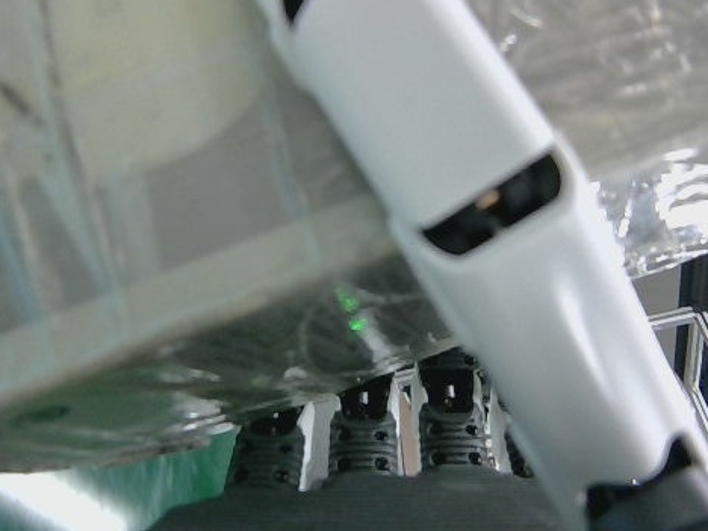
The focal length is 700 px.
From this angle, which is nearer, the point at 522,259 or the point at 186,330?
the point at 522,259

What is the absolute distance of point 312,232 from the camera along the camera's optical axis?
0.108 m

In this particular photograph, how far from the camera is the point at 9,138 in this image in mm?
129

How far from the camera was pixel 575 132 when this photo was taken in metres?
0.114

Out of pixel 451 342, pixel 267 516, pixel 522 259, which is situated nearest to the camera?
pixel 522 259

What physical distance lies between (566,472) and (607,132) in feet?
0.184

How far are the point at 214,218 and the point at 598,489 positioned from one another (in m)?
0.069

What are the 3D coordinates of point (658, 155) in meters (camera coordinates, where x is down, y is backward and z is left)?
(-0.018, -0.112, -0.049)

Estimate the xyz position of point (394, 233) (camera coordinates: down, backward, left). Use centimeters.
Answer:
(-0.4, -9.1, -0.5)

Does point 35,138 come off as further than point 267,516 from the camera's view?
No

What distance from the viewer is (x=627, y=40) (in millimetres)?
117

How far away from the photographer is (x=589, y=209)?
0.085 meters

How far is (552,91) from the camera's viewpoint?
0.383 feet

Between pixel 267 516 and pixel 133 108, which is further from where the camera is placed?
pixel 267 516

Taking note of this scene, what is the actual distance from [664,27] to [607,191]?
3.0cm

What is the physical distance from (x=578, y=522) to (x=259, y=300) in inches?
2.19

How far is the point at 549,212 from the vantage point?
0.084 m

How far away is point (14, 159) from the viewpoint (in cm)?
12.7

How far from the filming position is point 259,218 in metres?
0.111

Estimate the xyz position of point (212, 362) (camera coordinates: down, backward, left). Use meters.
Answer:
(0.018, -0.133, 0.027)

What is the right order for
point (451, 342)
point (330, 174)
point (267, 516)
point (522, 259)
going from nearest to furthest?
point (522, 259)
point (330, 174)
point (267, 516)
point (451, 342)

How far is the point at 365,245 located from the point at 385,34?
3.1cm
